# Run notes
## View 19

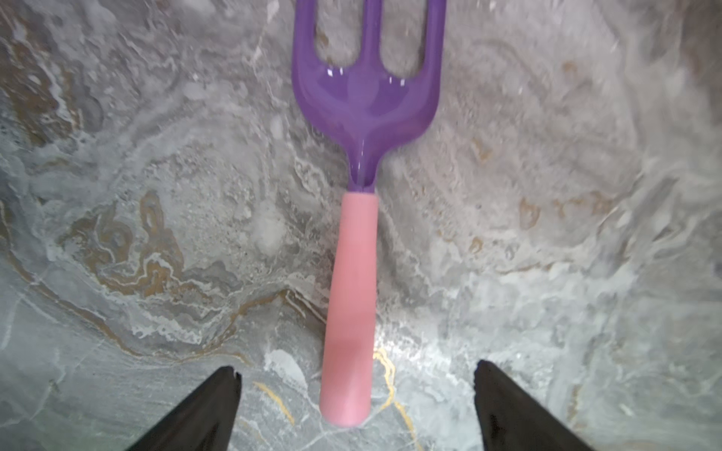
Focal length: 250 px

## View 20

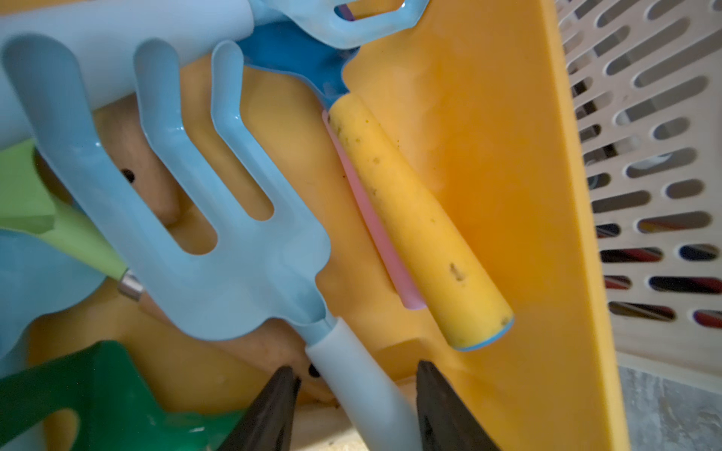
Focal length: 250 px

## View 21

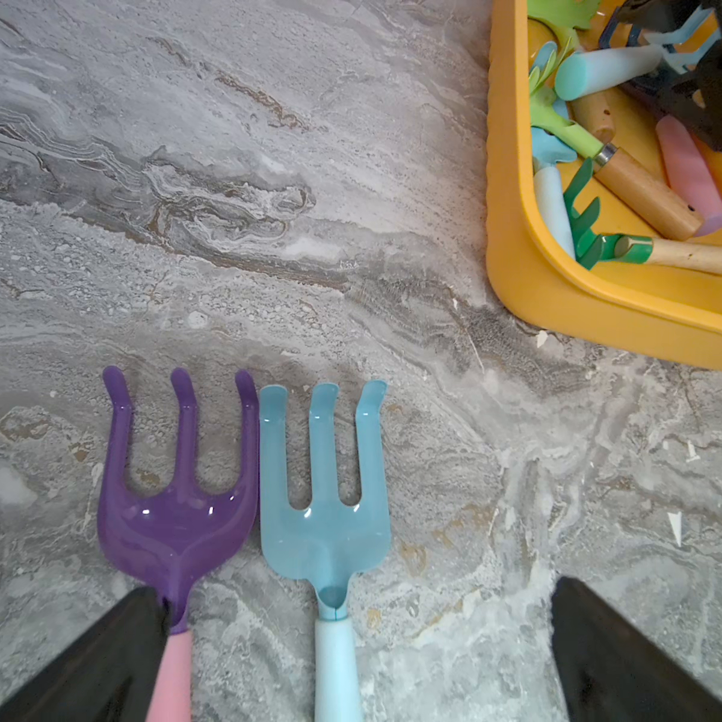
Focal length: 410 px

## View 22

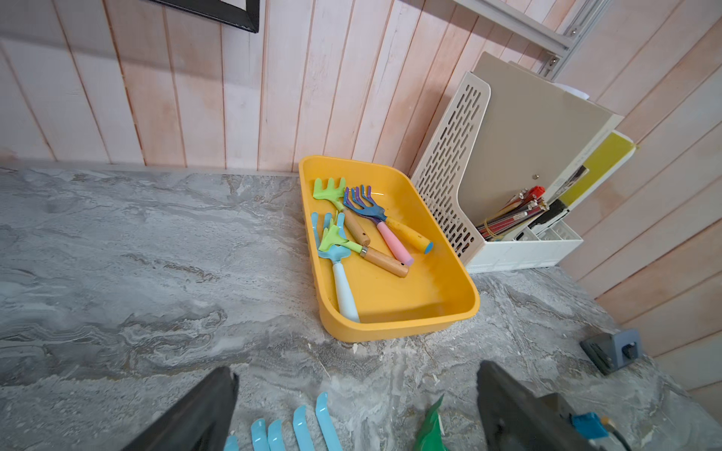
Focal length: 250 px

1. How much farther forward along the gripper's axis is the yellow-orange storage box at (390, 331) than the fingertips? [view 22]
About 16.4 cm, forward only.
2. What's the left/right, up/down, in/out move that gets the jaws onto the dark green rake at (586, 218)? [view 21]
The move is 15.8 cm to the right, 4.9 cm up and 22.9 cm forward.
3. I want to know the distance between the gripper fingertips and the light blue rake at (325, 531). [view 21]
Distance is 10.5 cm.
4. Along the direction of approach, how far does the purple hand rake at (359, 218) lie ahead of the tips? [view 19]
The purple hand rake at (359, 218) is 4.0 cm ahead.
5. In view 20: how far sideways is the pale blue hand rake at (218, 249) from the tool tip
It's 4.9 cm to the left.
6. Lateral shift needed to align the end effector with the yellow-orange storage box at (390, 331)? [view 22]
4.4 cm to the right.
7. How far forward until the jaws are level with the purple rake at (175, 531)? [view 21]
Around 6.9 cm to go.
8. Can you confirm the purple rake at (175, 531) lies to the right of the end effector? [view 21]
No
